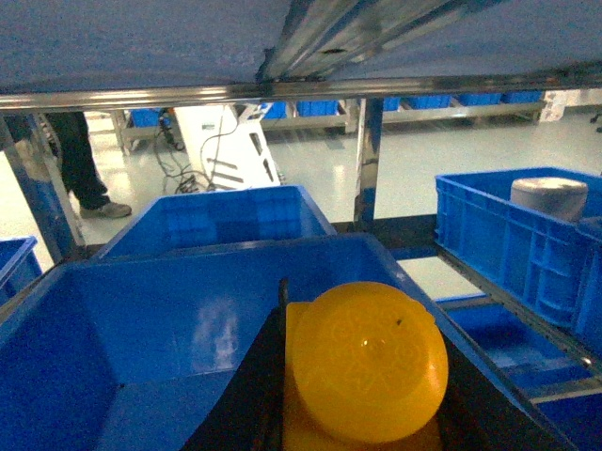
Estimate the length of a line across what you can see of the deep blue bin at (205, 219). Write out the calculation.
Physical size ≈ 33.4 cm
Opposite edges: (122, 229), (317, 207)
Apparent size = √((317 - 122)² + (229 - 207)²) = 196 px
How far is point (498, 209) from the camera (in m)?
0.674
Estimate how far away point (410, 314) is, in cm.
6.7
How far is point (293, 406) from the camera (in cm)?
7.0
